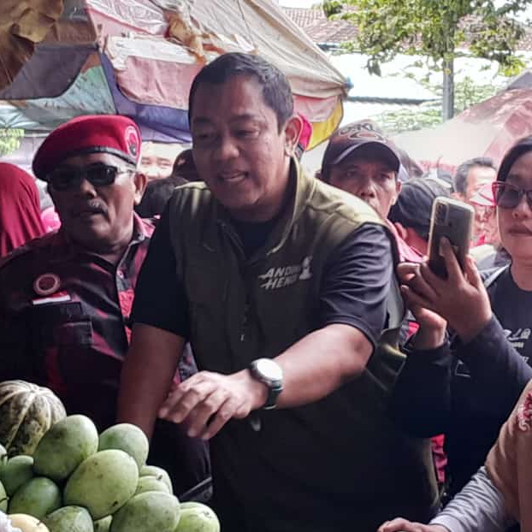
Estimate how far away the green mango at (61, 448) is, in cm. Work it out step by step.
Opposite edges: (37, 473), (93, 422)
Physical size ≈ 16.0 cm
Size in the image = sqrt((93 - 37)^2 + (473 - 422)^2) = 76 px
Focal length ≈ 1130 px
Distance from the camera = focal length * physical size / size in the image = 1130 * 16.0 / 76 = 237.9 cm
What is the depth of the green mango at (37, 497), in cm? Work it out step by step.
Opposite edges: (10, 499), (62, 499)
Physical size ≈ 10.7 cm
Size in the image = 62 - 10 = 52 px
Distance from the camera = focal length * physical size / size in the image = 1130 * 10.7 / 52 = 232.5 cm
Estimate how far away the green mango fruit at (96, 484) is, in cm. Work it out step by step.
Opposite edges: (65, 485), (138, 485)
Physical size ≈ 15.1 cm
Size in the image = 138 - 65 = 73 px
Distance from the camera = focal length * physical size / size in the image = 1130 * 15.1 / 73 = 233.7 cm
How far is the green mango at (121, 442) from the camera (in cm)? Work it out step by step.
Opposite edges: (99, 434), (148, 456)
Physical size ≈ 11.8 cm
Size in the image = sqrt((148 - 99)^2 + (456 - 434)^2) = 54 px
Distance from the camera = focal length * physical size / size in the image = 1130 * 11.8 / 54 = 246.9 cm
